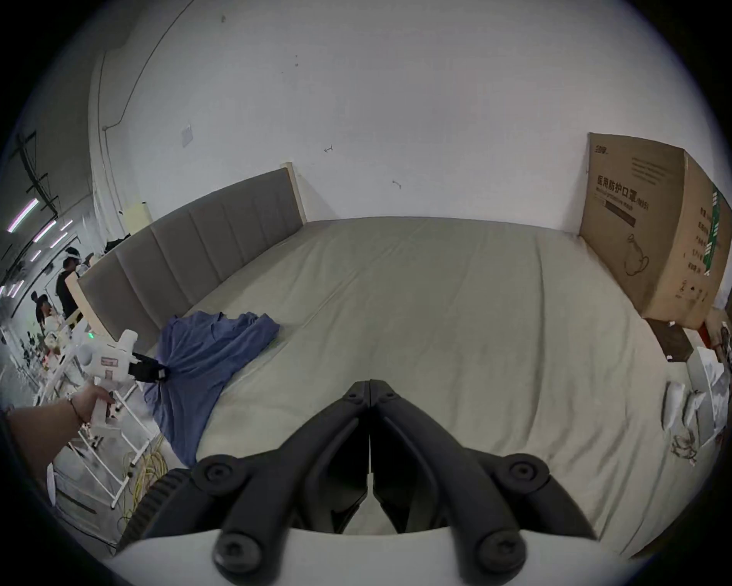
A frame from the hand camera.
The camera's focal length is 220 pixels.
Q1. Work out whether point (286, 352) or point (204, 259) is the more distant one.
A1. Point (204, 259).

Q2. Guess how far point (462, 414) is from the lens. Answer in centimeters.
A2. 27.0 cm.

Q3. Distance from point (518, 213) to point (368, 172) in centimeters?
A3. 74.1 cm.

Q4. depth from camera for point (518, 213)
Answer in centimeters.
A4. 79.8 cm.

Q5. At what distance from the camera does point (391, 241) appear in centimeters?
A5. 79.4 cm.

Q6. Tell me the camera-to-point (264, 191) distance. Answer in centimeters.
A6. 93.6 cm.

